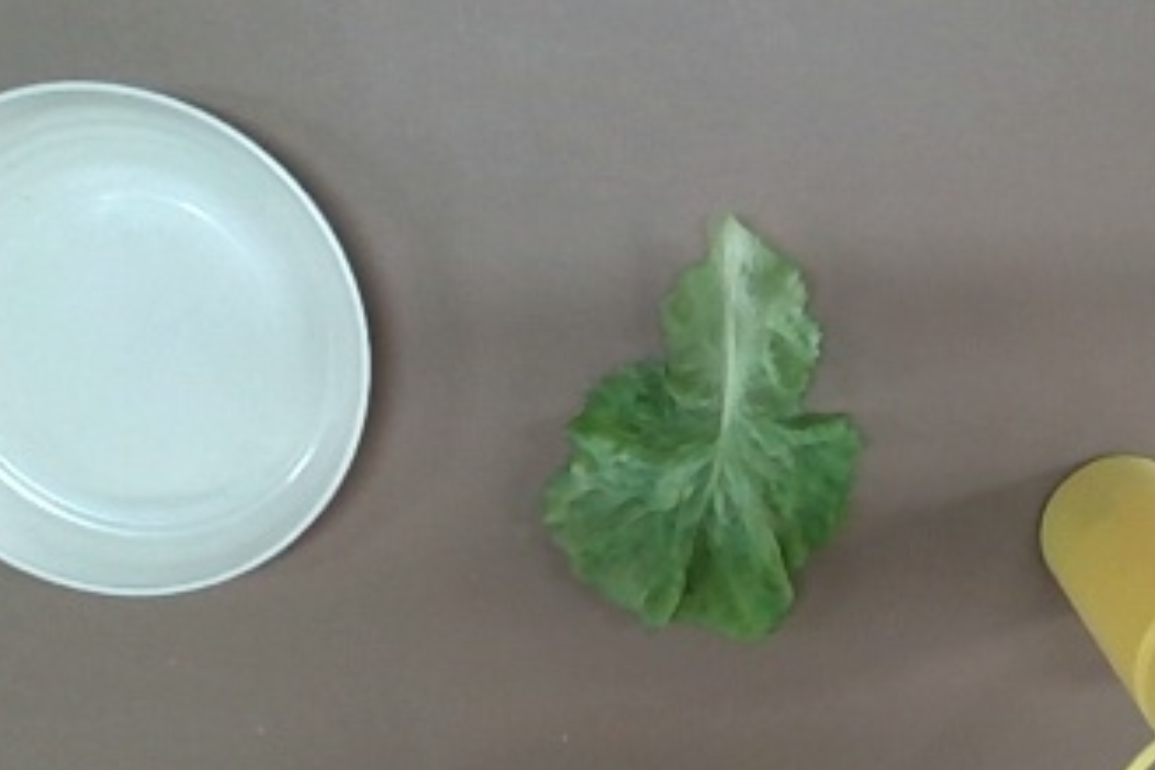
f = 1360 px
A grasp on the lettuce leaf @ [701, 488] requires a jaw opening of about 11 cm.
